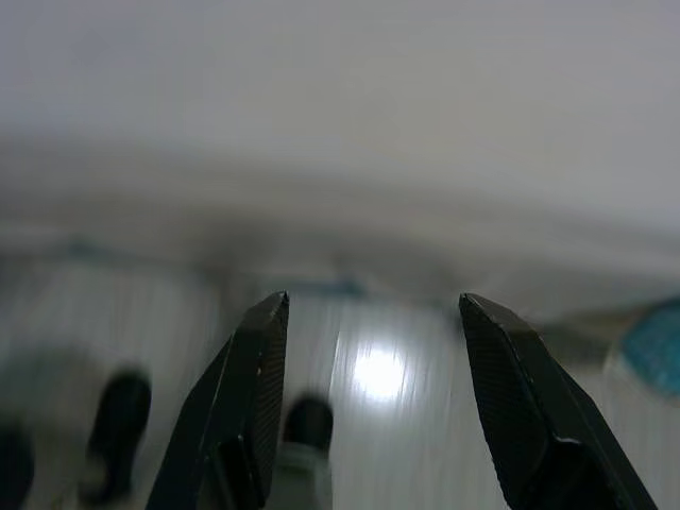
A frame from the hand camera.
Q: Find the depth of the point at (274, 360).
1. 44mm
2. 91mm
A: 2
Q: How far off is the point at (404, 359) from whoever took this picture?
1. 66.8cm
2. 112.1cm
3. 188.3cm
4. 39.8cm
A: 1
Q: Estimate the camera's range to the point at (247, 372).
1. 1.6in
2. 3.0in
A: 2
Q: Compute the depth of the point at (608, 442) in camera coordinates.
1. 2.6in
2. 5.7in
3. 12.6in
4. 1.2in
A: 1
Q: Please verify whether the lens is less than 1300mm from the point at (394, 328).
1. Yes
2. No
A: 1
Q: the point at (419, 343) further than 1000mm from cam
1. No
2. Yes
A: 1
